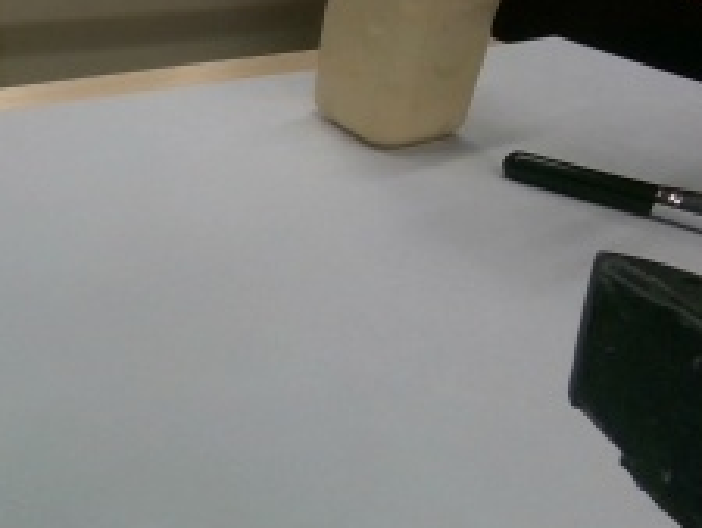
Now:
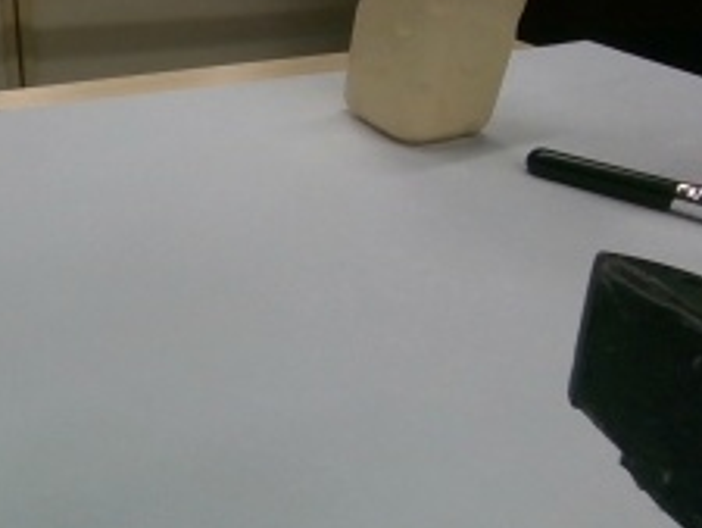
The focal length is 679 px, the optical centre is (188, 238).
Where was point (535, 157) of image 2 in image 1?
[511, 161]
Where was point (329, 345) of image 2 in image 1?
[305, 375]
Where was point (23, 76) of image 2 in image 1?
out of view
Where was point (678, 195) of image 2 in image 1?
[659, 199]
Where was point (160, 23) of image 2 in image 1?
[124, 19]
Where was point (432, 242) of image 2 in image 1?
[410, 254]
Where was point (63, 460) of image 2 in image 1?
[12, 523]
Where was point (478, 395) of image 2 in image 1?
[467, 428]
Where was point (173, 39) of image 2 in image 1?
[137, 34]
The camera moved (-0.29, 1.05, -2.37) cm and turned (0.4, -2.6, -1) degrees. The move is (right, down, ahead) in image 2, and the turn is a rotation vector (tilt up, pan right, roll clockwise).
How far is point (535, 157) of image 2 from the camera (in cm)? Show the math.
In image 1: (511, 161)
Lens distortion: small
With the camera's turn undone = (511, 161) rotated by (-0.4, 2.6, 1) degrees = (551, 170)
Parallax in x = 551 - 535 = 16 px
Pixels from centre = 551 - 188 = 363 px
Depth = (focal length * move right - pixels from centre * move ahead) / parallax = (679 * (-0.29) - 363 * (-2.37)) / 16 = (-196.91 - (-860.31)) / 16 = 663.4 / 16 = 41.5 cm
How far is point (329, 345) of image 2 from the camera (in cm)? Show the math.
In image 1: (305, 375)
Lens distortion: small
With the camera's turn undone = (305, 375) rotated by (-0.4, 2.6, 1) degrees = (335, 383)
Parallax in y = 383 - 345 = 38 px
Pixels from centre = 383 - 238 = 145 px
Depth = (focal length * move down - pixels from centre * move ahead) / parallax = (679 * 1.05 - 145 * (-2.37)) / 38 = (712.95 - (-343.65)) / 38 = 1056.6 / 38 = 27.8 cm
